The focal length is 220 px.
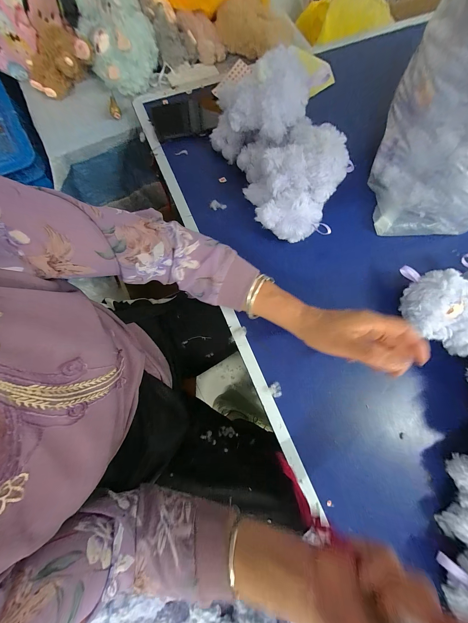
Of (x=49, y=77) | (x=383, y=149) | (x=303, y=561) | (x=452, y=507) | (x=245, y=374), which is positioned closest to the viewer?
(x=303, y=561)

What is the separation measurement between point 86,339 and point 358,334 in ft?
1.03

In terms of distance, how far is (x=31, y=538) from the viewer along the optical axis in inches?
7.29

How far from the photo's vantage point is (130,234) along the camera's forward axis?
255 millimetres

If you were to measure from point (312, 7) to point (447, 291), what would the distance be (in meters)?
1.06

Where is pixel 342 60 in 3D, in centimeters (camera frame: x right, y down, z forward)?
(25.6, -59.3, 51.2)

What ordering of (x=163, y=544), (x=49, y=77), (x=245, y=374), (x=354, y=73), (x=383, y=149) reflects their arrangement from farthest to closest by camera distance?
(x=245, y=374) > (x=354, y=73) > (x=49, y=77) > (x=383, y=149) > (x=163, y=544)

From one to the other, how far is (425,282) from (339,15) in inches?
36.73

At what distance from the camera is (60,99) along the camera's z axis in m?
0.44

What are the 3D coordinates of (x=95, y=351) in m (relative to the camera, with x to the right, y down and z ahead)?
(-0.162, 0.047, 0.254)

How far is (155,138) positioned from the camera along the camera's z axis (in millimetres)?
409

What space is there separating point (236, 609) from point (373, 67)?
1472mm

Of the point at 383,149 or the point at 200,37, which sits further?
the point at 200,37

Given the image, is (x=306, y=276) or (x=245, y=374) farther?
(x=245, y=374)

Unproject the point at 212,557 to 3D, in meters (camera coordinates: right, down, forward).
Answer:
(-0.024, 0.277, 0.244)

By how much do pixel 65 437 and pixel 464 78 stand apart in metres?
0.61

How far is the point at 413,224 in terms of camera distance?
15.29 inches

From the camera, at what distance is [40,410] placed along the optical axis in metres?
0.20

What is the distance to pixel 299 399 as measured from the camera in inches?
13.91

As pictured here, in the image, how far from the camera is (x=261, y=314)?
12.65 inches

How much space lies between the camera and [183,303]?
1.569 ft

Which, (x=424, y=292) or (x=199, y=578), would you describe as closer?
(x=199, y=578)

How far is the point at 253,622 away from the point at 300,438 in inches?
26.87
